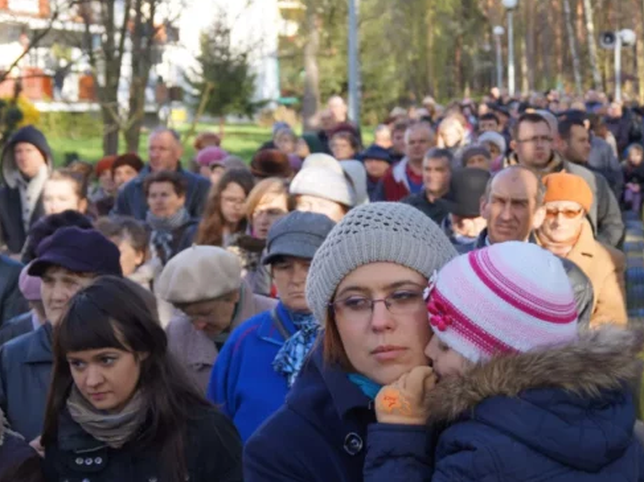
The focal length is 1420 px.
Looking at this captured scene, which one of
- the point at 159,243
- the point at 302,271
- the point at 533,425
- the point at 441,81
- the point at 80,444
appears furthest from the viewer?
the point at 441,81

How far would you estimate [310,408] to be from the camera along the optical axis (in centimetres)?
268

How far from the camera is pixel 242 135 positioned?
56.3m

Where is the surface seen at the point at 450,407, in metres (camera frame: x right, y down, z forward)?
(0.23, 0.30, 2.54)

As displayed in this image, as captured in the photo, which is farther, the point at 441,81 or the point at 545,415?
the point at 441,81

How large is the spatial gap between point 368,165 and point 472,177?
4976 mm

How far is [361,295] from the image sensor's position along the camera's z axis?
2.82 m

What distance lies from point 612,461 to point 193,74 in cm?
5610

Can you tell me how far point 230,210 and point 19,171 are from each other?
8.87 ft

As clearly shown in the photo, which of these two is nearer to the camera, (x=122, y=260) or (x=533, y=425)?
(x=533, y=425)

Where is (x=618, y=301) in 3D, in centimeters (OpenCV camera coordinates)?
(141, 29, 668)

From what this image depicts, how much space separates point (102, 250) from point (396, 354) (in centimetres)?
299

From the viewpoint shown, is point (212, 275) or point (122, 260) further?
point (122, 260)

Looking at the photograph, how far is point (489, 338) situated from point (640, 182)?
19100mm

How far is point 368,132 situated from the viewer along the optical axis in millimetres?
57774

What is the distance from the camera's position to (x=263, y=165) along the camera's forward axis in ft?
32.7

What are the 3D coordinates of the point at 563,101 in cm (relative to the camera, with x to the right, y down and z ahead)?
(471, -273, 2735)

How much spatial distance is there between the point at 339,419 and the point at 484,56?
73.8 meters

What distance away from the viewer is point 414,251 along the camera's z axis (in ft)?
9.40

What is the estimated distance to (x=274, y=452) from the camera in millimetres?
2656

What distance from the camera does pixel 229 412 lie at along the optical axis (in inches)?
181

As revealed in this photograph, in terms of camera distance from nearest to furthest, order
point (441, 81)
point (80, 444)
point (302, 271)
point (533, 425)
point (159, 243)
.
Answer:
point (533, 425), point (80, 444), point (302, 271), point (159, 243), point (441, 81)

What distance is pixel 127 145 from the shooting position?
59.9 feet
